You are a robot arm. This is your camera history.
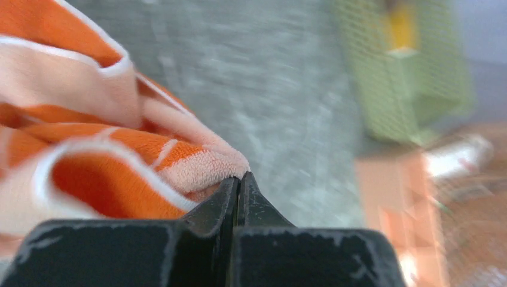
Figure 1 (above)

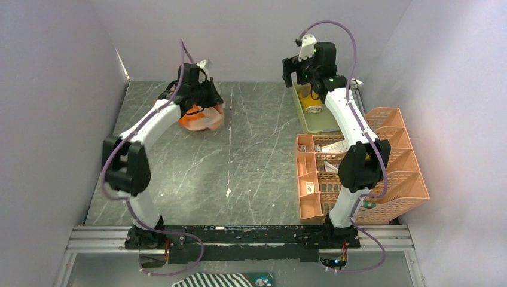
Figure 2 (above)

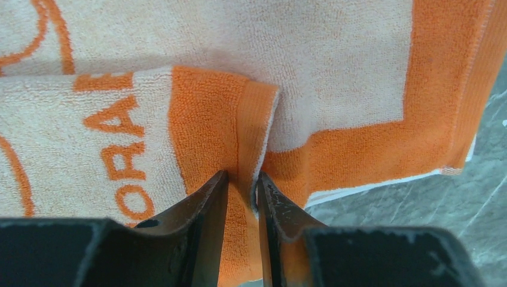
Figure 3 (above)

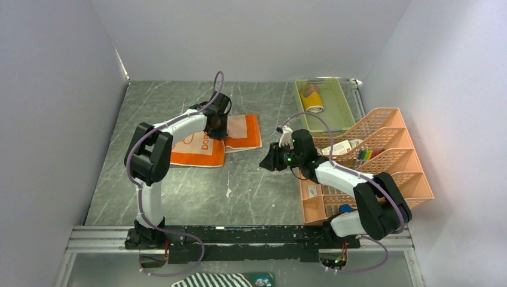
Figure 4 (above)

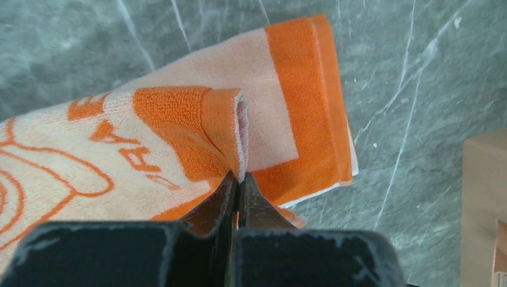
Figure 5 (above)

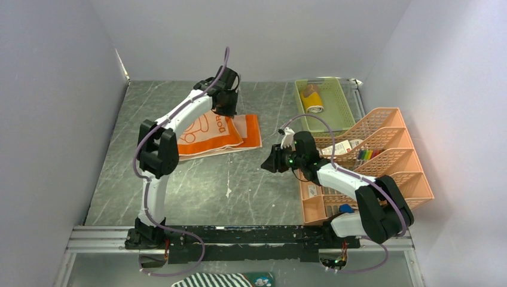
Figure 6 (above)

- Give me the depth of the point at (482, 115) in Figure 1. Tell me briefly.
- The point at (482, 115) in Figure 1 sits about 51.5 cm away.
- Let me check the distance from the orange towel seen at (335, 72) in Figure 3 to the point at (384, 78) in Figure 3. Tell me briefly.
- I'd say 3.2 cm.
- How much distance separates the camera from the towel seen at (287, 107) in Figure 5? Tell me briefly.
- It's roughly 23.7 cm from the lens.
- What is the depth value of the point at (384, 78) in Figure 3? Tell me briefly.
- The camera is 15.4 cm from the point at (384, 78) in Figure 3.
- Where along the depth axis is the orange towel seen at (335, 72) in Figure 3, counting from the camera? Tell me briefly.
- It's roughly 14.9 cm from the lens.
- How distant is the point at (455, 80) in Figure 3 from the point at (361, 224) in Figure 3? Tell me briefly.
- They're about 12.3 cm apart.
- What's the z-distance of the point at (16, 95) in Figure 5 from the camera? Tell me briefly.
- It's 21.1 cm away.
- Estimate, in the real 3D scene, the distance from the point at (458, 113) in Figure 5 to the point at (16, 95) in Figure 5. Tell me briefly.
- That's roughly 43.0 cm.
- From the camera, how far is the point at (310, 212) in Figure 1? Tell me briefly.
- I'd say 40.0 cm.
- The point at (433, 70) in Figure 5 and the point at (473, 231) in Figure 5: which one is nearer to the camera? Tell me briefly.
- The point at (433, 70) in Figure 5.
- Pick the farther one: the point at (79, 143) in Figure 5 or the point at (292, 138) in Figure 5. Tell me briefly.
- That would be the point at (292, 138) in Figure 5.
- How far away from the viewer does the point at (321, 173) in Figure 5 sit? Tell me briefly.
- I'd say 26.5 cm.
